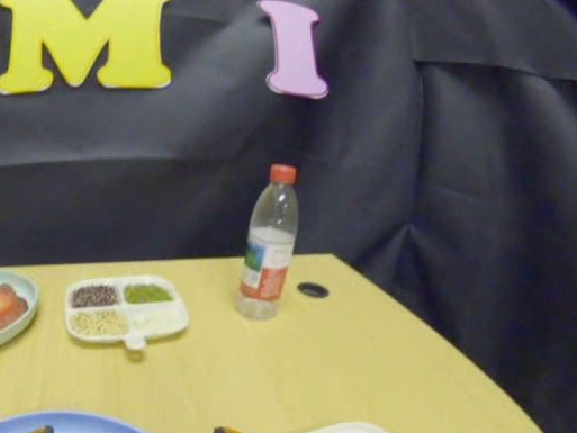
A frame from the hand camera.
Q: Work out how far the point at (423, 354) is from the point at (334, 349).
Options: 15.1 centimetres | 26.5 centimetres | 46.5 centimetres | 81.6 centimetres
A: 15.1 centimetres
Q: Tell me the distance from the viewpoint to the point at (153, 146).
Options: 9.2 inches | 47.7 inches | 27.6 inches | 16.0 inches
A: 27.6 inches
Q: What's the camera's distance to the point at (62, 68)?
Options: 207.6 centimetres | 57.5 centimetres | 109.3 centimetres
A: 57.5 centimetres
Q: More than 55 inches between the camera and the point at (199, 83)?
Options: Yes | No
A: No
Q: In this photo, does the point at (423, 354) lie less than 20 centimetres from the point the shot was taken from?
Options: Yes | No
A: No
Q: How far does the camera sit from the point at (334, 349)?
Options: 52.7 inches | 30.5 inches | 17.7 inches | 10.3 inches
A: 17.7 inches
